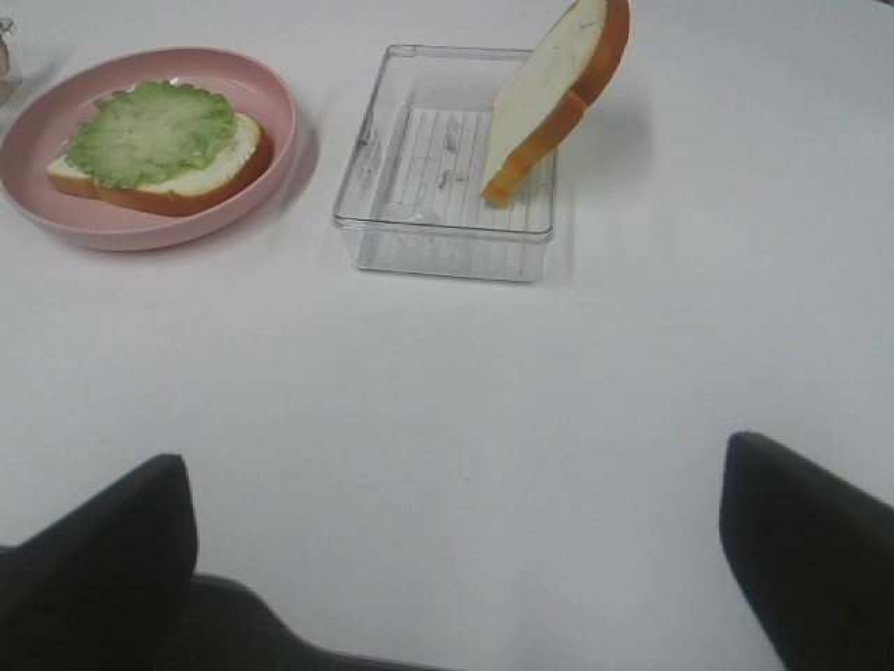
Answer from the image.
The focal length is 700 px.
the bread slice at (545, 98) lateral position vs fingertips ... 68 mm right.
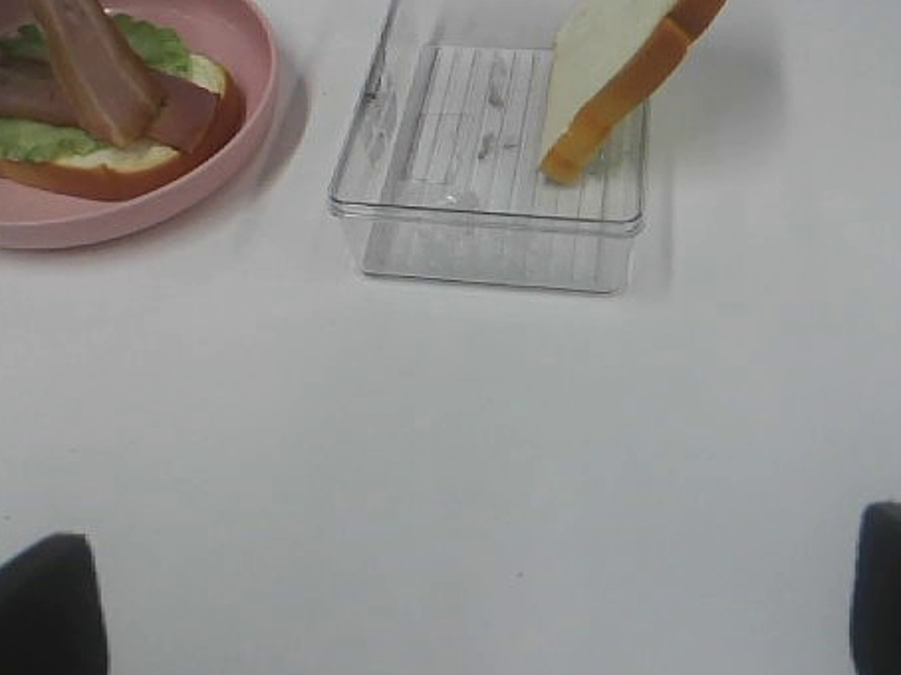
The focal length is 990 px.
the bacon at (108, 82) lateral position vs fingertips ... 158 mm left.
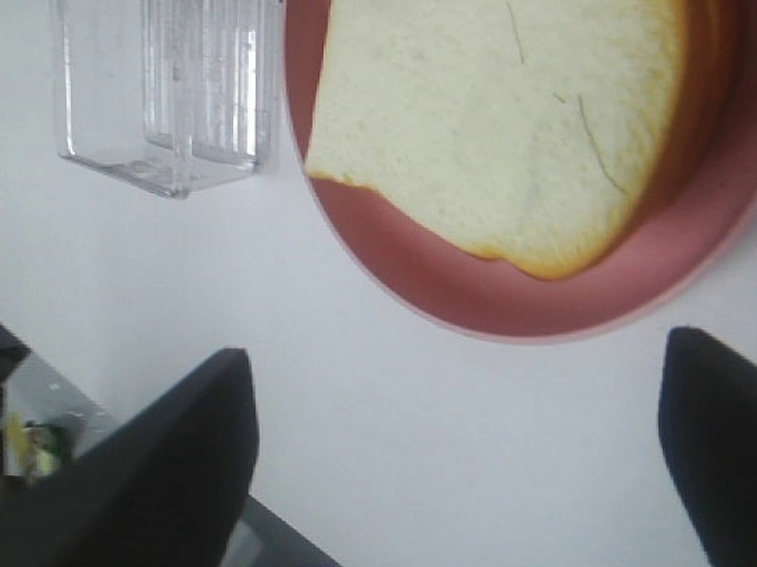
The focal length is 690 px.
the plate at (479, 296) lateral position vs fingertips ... 16 mm right.
